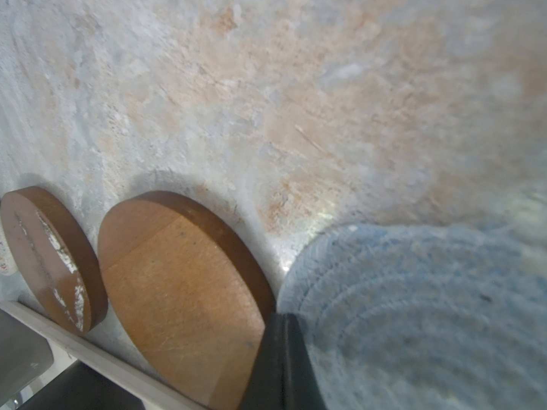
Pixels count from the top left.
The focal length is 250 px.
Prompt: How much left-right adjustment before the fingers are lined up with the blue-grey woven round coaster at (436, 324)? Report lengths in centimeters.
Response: Right 4.4 centimeters.

